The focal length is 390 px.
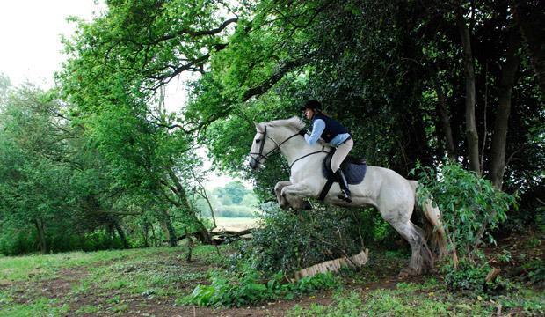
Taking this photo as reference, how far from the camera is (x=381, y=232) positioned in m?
12.1

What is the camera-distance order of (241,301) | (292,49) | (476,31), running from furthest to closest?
(292,49)
(476,31)
(241,301)

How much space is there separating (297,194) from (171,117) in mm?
9102

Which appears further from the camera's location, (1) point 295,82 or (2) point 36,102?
(2) point 36,102

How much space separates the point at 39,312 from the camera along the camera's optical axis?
648 centimetres

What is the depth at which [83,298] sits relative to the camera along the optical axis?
24.9 ft

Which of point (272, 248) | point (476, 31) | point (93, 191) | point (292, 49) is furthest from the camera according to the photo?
point (93, 191)

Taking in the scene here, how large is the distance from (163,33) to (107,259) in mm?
8238

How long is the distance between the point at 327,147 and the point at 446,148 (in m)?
4.31

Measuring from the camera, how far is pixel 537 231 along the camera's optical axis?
955 cm

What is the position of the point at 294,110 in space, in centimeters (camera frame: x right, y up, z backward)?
(64, 136, -1114)

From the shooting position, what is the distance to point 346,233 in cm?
838

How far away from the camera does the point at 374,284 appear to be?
22.4 feet

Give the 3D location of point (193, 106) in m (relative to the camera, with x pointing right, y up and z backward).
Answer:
(-2.78, 1.82, -13.88)

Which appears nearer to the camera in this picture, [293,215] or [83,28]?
[293,215]

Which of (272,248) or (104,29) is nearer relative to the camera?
(272,248)

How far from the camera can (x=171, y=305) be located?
6.66 m

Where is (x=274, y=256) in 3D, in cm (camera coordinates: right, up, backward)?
(4, -186, -746)

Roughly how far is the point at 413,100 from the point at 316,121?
3.26 m

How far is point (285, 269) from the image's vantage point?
7219 millimetres

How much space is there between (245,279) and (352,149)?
4.73 meters

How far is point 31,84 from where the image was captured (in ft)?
70.2

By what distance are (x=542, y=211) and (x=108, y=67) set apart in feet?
44.1
